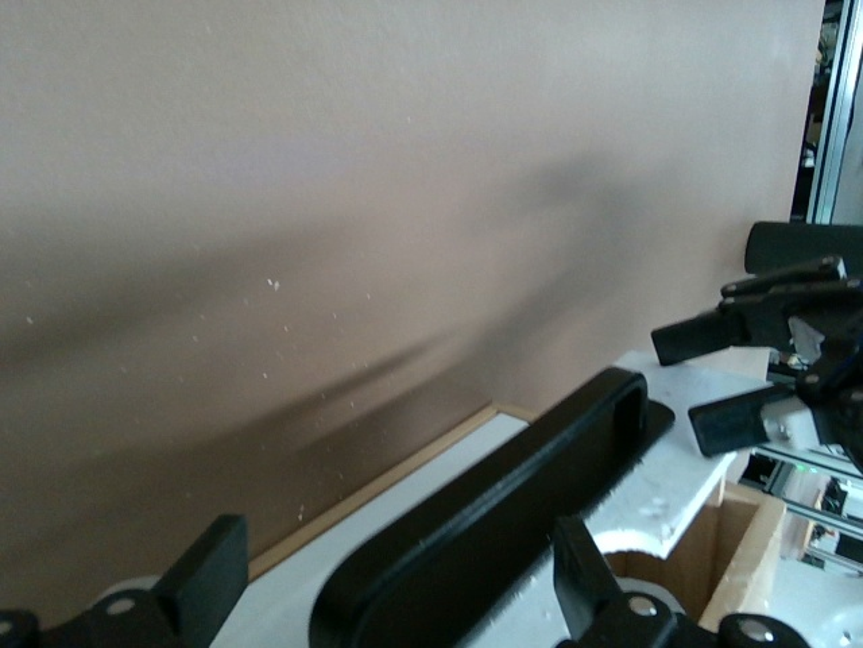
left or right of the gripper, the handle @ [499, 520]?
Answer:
Right
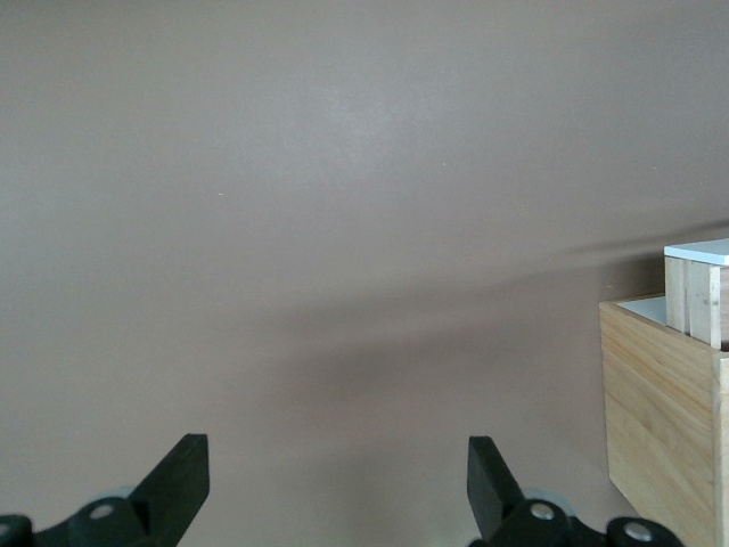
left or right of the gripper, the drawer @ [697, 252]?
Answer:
Right
